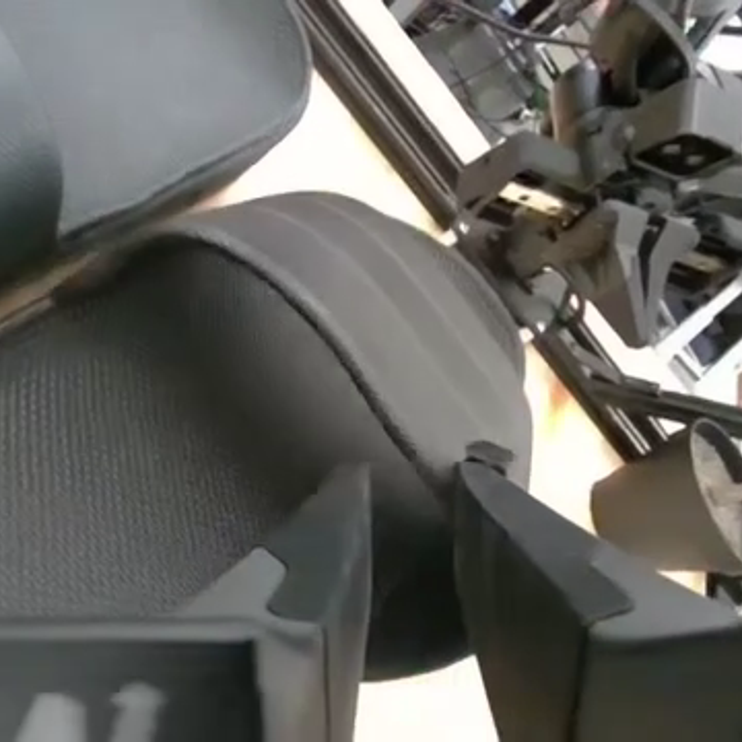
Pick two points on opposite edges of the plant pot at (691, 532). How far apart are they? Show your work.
Actual size ≈ 9.7 cm
Opposite edges: (647, 455), (714, 571)
Apparent size = √((714 − 647)² + (571 − 455)²) = 134 px
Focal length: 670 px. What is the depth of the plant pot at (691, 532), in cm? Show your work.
Depth = focal length × actual size ÷ apparent size = 670 × 9.7 ÷ 134 = 48.5 cm
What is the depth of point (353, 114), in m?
0.584
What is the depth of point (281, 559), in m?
0.070
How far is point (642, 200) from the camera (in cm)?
40.6
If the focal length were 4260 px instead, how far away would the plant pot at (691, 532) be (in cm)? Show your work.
Depth = focal length × actual size ÷ apparent size = 4260 × 9.7 ÷ 134 = 308.4 cm
